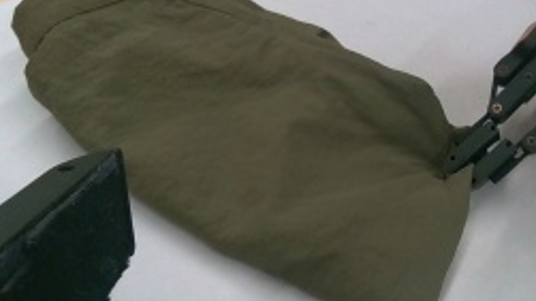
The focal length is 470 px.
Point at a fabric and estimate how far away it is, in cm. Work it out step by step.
Location: (282, 137)
Edge pixels: (19, 5), (458, 239)
Apparent size = √((458 - 19)² + (239 - 5)²) = 497 px
Physical size ≈ 27.9 cm
Distance = focal length · physical size / apparent size = 470 · 27.9 / 497 = 26.4 cm
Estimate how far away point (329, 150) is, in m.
0.250
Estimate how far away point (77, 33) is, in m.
0.262
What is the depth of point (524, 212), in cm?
27.0
